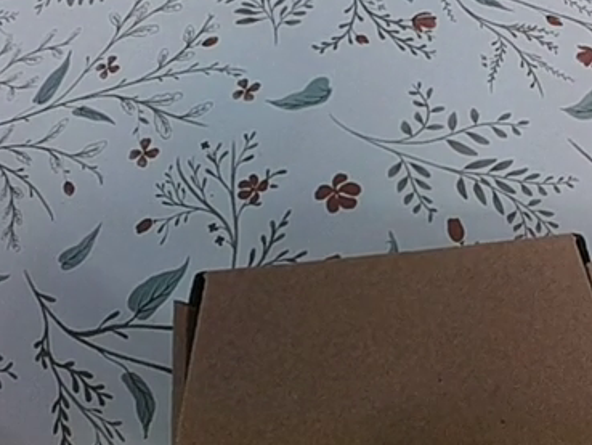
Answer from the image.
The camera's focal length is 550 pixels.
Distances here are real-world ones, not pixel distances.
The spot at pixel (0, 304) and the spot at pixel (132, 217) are 3.2 in apart.
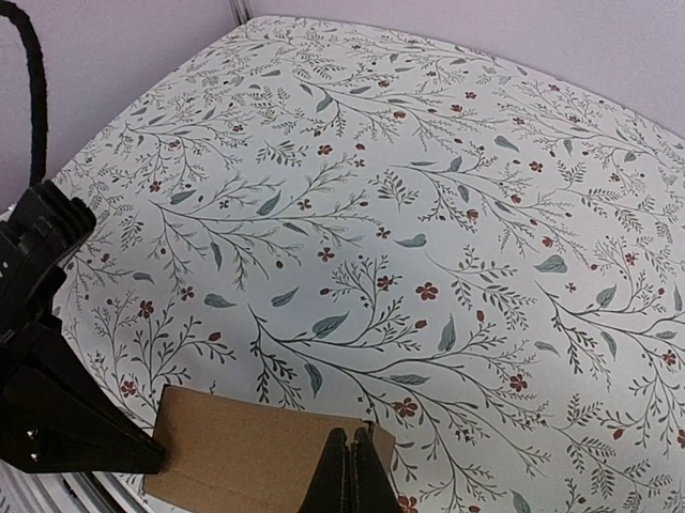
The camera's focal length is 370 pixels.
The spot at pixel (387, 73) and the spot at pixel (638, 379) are 18.7 in apart.
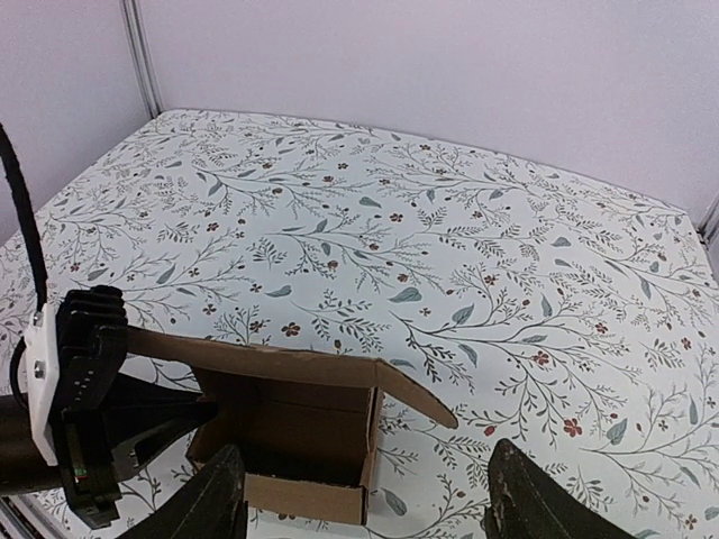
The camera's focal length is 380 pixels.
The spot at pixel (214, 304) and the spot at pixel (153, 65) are 26.5 in apart.
